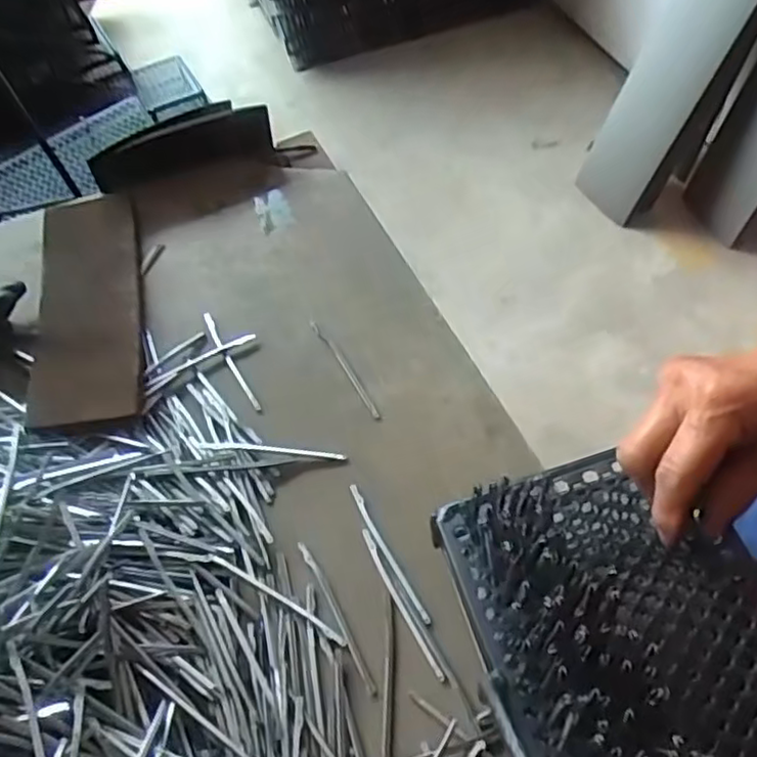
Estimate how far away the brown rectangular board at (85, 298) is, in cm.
58.7
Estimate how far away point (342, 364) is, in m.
0.540
